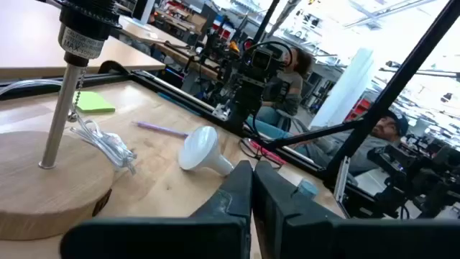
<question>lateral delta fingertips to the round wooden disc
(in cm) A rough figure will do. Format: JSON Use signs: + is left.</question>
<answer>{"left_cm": 19}</answer>
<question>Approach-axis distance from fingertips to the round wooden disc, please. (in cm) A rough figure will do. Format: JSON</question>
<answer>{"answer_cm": 9}</answer>
